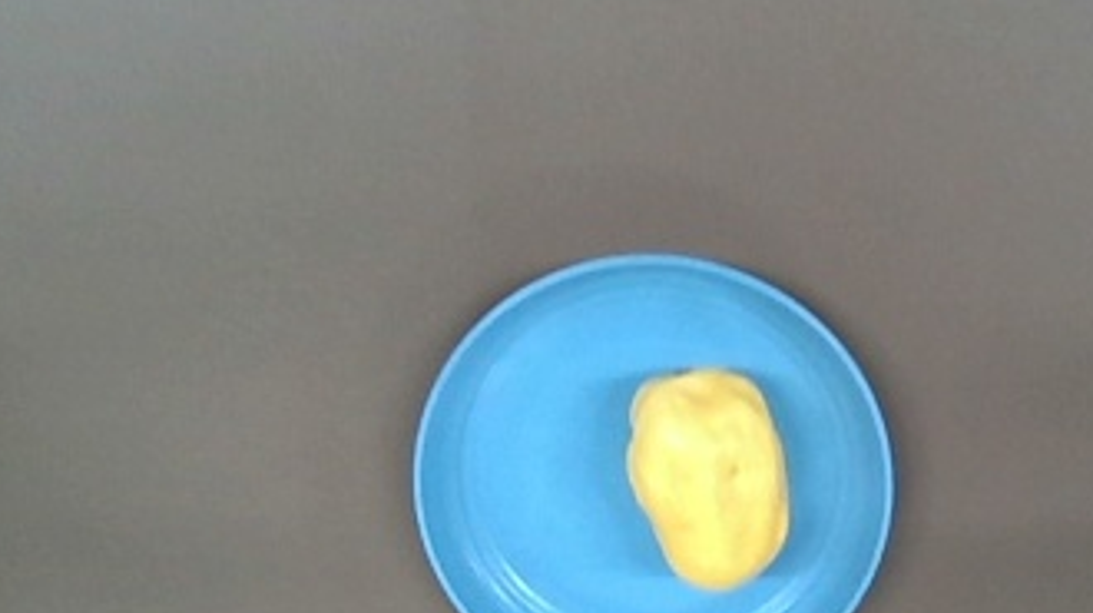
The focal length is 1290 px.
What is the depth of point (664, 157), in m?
0.51
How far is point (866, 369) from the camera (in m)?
0.53
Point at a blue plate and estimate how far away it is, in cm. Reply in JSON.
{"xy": [538, 535], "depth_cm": 55.2}
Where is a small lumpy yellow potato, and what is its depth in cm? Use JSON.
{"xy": [707, 452], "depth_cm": 49.1}
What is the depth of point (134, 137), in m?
0.52
